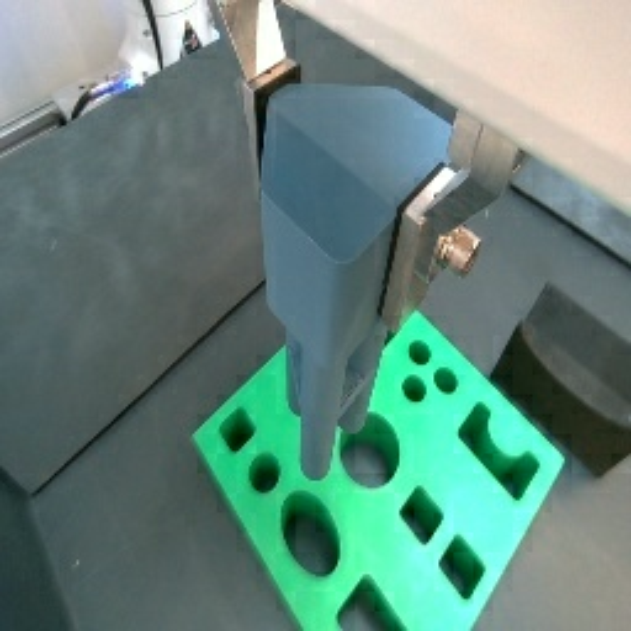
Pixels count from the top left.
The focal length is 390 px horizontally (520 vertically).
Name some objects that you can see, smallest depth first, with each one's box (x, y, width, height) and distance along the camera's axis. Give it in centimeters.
- green board with holes: [195, 316, 367, 315]; 33.5 cm
- black curved block: [493, 286, 138, 190]; 41.0 cm

